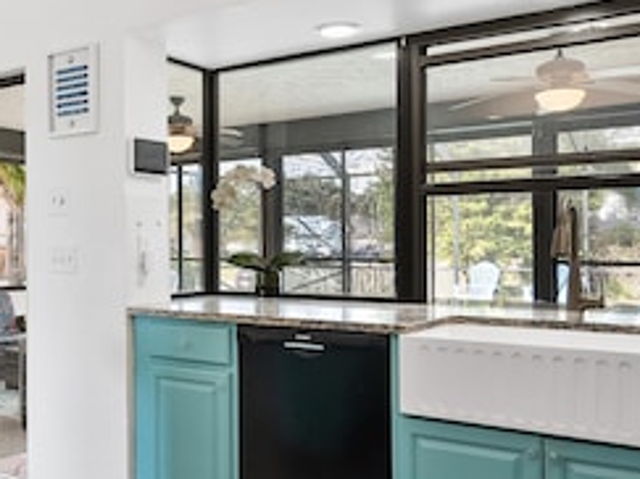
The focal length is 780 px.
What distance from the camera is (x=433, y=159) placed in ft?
11.1

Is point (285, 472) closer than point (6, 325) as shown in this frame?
Yes

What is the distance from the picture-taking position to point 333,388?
2.73 metres

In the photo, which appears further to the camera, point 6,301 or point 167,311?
point 6,301

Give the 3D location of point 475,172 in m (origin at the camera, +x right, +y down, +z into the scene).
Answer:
(0.60, -0.27, 3.31)

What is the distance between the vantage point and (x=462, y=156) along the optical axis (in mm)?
3331

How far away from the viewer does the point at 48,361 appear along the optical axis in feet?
10.9

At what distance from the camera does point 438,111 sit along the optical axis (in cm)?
339

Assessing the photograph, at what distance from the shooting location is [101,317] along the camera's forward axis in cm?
318

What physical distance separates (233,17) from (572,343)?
5.55 ft

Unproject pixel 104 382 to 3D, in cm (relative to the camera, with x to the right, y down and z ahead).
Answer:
(-92, 61, 318)

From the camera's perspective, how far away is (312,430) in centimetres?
277

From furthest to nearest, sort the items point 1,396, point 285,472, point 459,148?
point 1,396 → point 459,148 → point 285,472

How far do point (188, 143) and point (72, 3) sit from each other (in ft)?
3.05

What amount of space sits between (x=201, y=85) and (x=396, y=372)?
203cm

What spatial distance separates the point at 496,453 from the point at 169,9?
1974 millimetres

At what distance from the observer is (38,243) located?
3.33 metres

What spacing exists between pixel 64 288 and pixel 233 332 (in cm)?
85

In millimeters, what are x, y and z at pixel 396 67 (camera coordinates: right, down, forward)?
(306, -742, 3462)

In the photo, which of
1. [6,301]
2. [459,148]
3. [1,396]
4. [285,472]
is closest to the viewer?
[285,472]

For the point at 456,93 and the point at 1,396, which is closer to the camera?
the point at 456,93

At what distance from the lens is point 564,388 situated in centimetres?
234

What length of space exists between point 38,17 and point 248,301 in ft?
5.19
